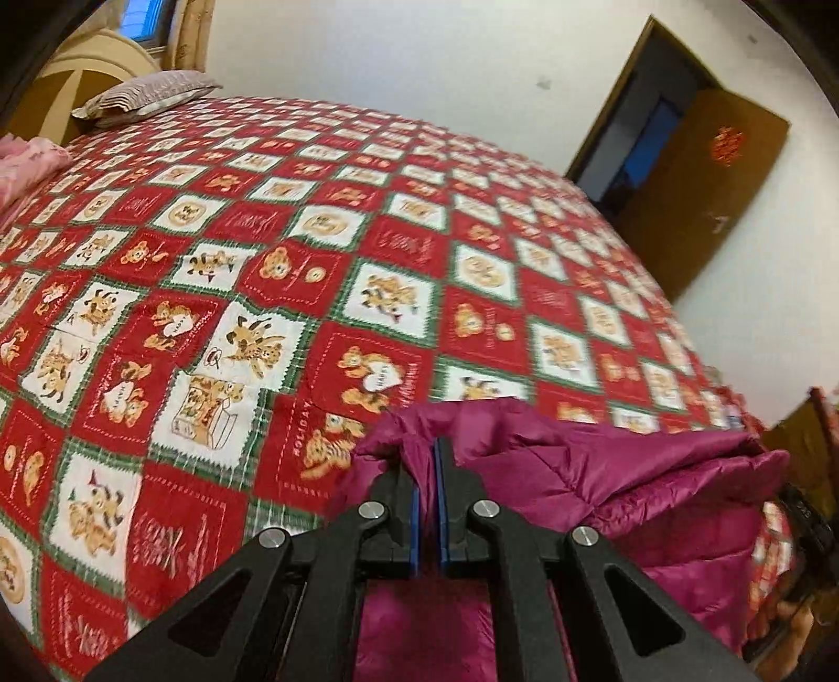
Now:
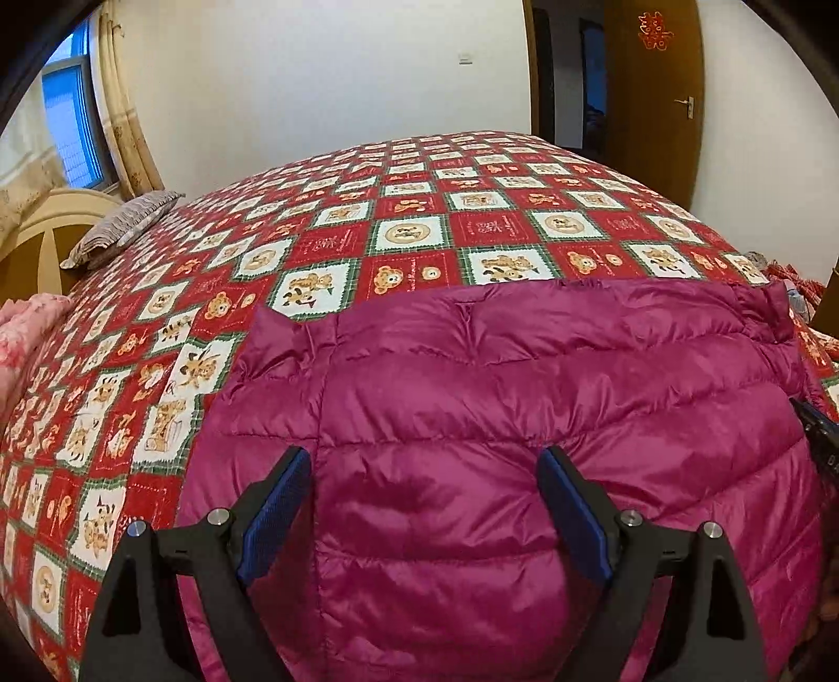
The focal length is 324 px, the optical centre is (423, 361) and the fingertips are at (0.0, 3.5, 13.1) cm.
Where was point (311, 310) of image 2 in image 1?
[396, 327]
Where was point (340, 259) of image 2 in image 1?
[423, 274]
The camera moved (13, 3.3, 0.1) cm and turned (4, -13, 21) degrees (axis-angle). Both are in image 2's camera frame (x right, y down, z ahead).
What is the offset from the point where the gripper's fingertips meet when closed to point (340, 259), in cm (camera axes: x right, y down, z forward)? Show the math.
Match in image 1: (423, 274)
Lens distortion: small
Without the rotation = (423, 274) rotated by (-4, 13, -21) degrees = (468, 289)
Parallax in x = 468 - 340 = 128 px
Pixels from centre = 468 - 423 = 45 px
Depth = (focal length * move right - pixels from centre * move ahead) / parallax = (324 * 13 - 45 * 0.1) / 128 = (4212 - 4.5) / 128 = 4207.5 / 128 = 32.9 cm
Right of the camera: about -9.0 cm
Down from the camera: about -11.0 cm
Offset = (right, down, depth) - fingertips = (-9.0, -11.0, 32.9) - (0.0, 3.5, 13.1) = (-9.0, -14.5, 19.8) cm
Between the fingers? no
